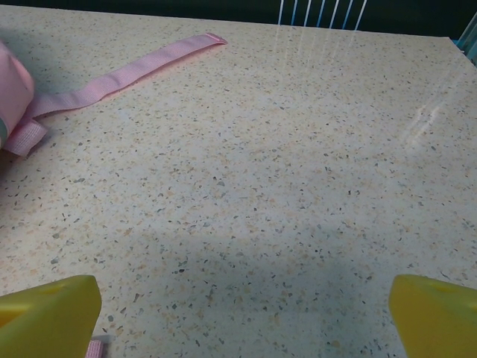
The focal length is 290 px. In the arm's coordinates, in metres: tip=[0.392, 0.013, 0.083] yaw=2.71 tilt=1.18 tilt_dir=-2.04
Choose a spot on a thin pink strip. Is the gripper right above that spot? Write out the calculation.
Thin pink strip: at (28, 132)
Spot straight below the gripper: (233, 343)
Offset right in the image ≈ -0.152 m
Offset up in the image ≈ 0.131 m
Image right, in the arm's axes = (cos(yaw), sin(yaw)) = (cos(2.71), sin(2.71)) = (-0.908, 0.418)
Image up, in the arm's axes = (-sin(yaw), cos(yaw)) = (-0.418, -0.908)
Move = offset right × image right + offset up × image up = -0.152 × (-0.908, 0.418) + 0.131 × (-0.418, -0.908) = (0.083, -0.182) m
Goal = tip + move = (0.392, 0.013) + (0.083, -0.182) = (0.475, -0.169) m
Length of the move = √(0.083² + (-0.182)²) = 0.200 m
Lined up (within 0.02 m)? 0.200 ≥ 0.02, so no
